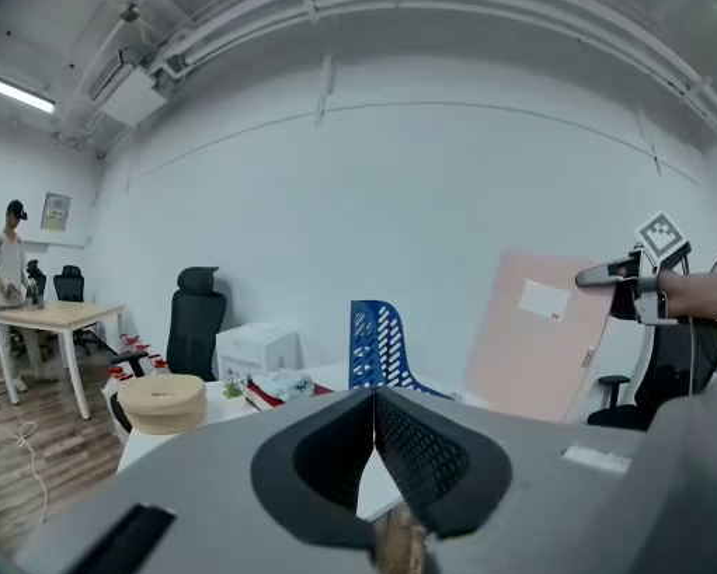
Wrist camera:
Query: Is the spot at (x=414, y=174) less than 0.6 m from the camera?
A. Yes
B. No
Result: B
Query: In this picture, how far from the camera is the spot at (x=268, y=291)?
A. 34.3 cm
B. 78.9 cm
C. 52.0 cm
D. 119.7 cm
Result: D
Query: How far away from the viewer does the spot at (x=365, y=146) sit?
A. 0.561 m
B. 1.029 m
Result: B
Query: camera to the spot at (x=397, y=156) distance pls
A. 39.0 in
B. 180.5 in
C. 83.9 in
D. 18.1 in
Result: A
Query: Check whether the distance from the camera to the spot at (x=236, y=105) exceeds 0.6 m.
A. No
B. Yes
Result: B
